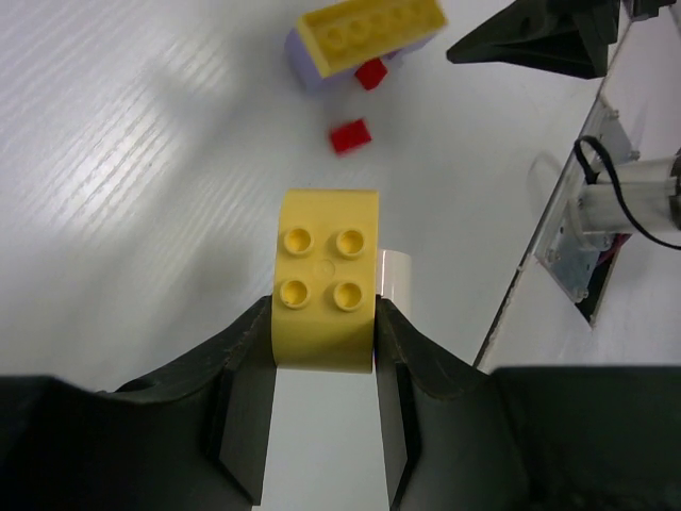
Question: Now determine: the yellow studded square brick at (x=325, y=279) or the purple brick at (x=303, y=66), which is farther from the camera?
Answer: My answer is the purple brick.

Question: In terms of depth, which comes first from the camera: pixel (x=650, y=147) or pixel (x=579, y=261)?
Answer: The closer one is pixel (x=579, y=261).

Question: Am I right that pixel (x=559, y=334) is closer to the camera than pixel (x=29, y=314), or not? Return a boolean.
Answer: false

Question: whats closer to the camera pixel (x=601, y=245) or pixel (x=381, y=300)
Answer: Pixel (x=381, y=300) is in front.

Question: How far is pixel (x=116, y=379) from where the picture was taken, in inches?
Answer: Somewhere near 7.7 in.

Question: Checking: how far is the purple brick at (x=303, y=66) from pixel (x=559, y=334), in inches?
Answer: Close to 13.0 in.

